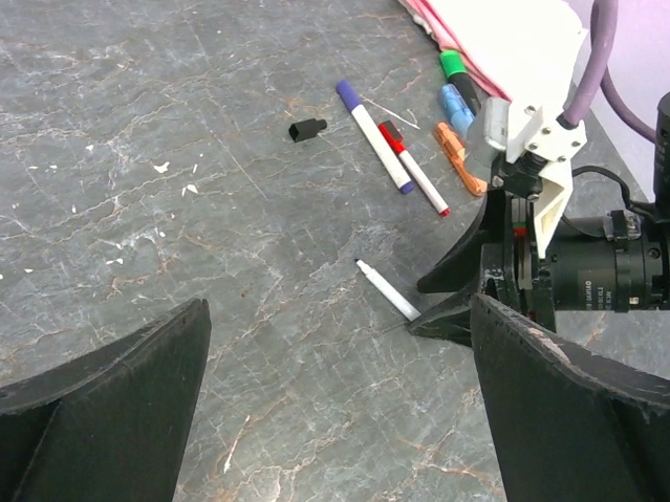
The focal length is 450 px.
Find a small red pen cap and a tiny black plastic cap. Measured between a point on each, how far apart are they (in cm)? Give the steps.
Small red pen cap: at (389, 130), depth ≈ 41.8 cm
Tiny black plastic cap: at (306, 129), depth ≈ 37.6 cm
Offset across the image ≈ 7.3 cm
Depth offset = 41.8 - 37.6 = 4.2 cm
Total distance = sqrt(offset across the image^2 + depth offset^2) = sqrt(7.3^2 + 4.2^2) = 8.4 cm
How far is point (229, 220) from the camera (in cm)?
32.3
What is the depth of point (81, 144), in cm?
29.9
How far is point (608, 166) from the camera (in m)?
0.600
